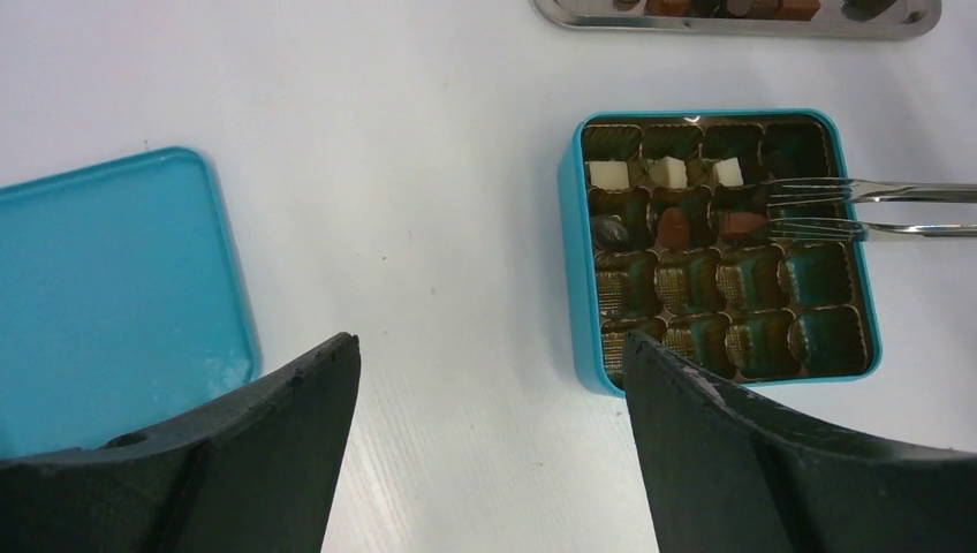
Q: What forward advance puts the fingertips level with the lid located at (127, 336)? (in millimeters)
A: The lid located at (127, 336) is 101mm ahead.
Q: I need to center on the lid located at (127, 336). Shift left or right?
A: Left, judging by the image.
